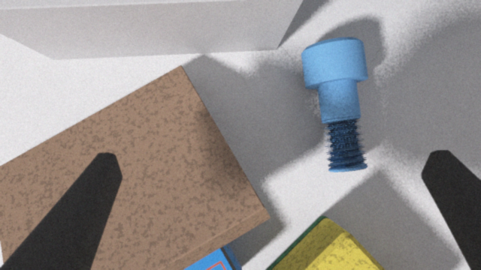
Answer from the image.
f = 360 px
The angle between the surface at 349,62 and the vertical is 82 degrees.
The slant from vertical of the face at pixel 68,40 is 0 degrees.
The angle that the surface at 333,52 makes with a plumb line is 73 degrees.
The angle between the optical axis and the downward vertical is 3 degrees.
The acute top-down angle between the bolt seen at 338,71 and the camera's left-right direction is 83 degrees.
